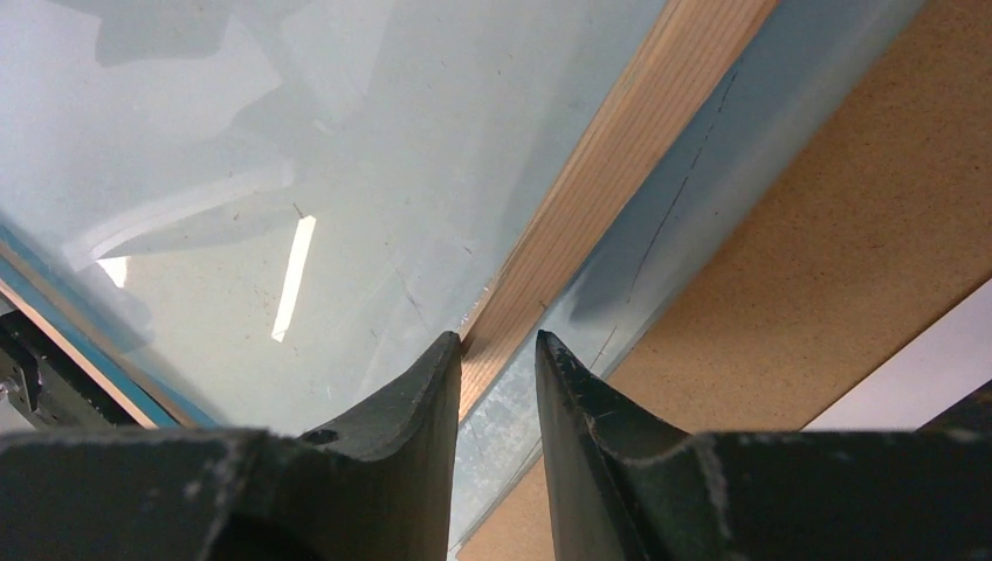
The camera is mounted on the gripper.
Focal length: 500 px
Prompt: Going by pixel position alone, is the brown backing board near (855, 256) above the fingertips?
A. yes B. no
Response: A

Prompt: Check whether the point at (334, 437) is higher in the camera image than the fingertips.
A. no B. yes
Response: A

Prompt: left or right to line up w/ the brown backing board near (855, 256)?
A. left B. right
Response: B

